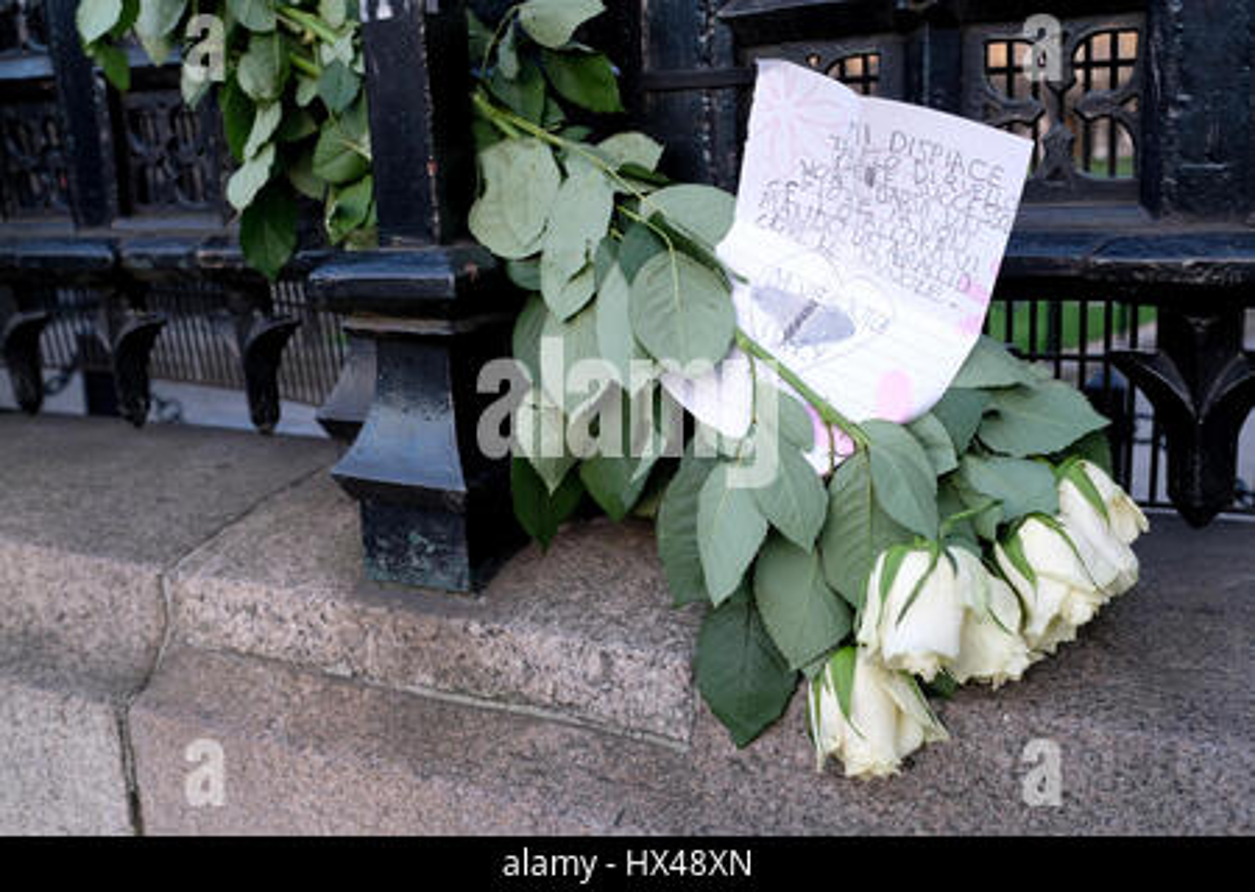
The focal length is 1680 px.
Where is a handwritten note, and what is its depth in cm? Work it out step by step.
Location: (860, 246)
Edges: (818, 461), (910, 107)
Size in pixels = √((910 - 818)² + (461 - 107)²) = 366 px
True size ≈ 20.0 cm
Distance from the camera = focal length × true size / size in pixels = 1680 × 20.0 / 366 = 91.8 cm
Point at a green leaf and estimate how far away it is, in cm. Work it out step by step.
Location: (854, 531)
Edges: (854, 606), (860, 452)
Size in pixels = √((860 - 854)² + (606 - 452)²) = 154 px
True size ≈ 7.8 cm
Distance from the camera = focal length × true size / size in pixels = 1680 × 7.8 / 154 = 85.1 cm
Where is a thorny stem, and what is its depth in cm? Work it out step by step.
Location: (670, 246)
Edges: (478, 90), (865, 447)
Size in pixels = √((865 - 478)² + (447 - 90)²) = 527 px
True size ≈ 27.6 cm
Distance from the camera = focal length × true size / size in pixels = 1680 × 27.6 / 527 = 88.0 cm
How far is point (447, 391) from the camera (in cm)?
98.9
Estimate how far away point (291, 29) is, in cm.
101.7
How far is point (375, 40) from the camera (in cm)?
96.5
